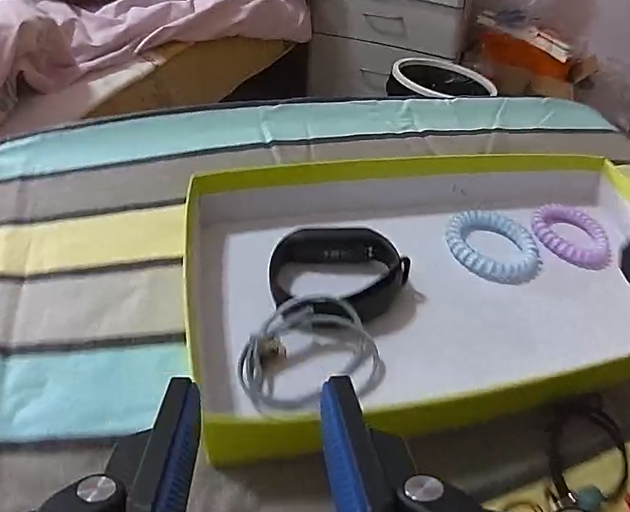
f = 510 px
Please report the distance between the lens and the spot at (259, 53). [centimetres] about 108.6 cm
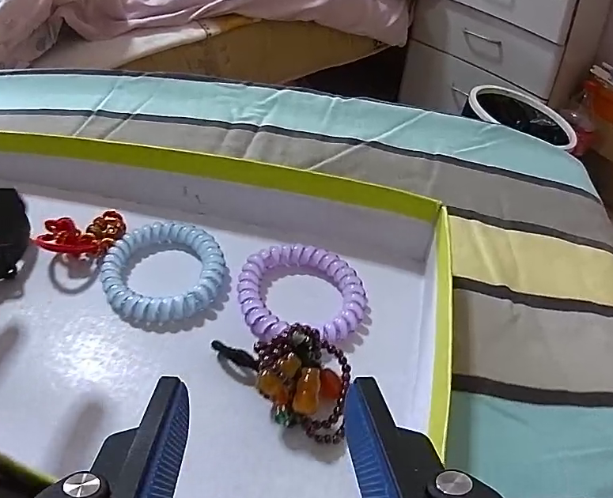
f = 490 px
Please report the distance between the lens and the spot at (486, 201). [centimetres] about 26.4 cm
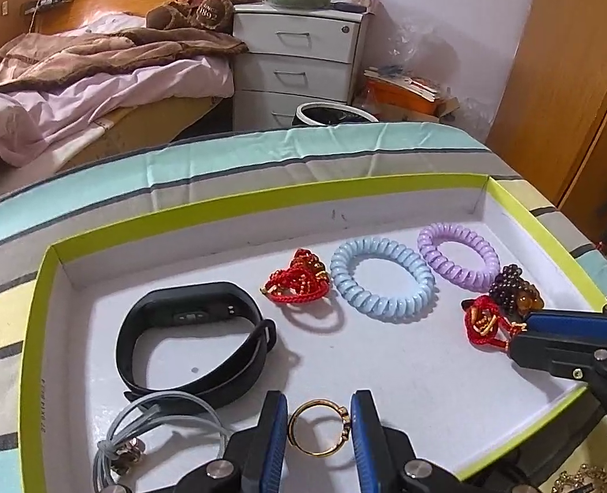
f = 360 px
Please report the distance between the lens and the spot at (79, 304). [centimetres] about 15.8 cm
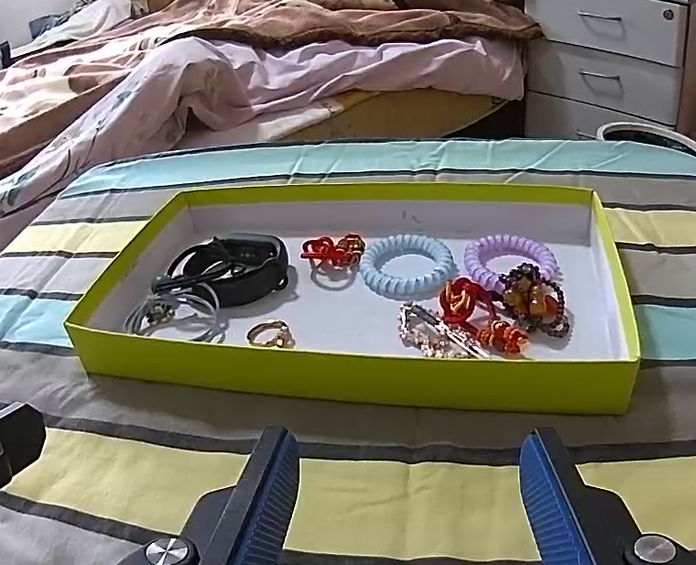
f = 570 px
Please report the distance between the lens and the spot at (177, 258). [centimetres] about 34.4 cm
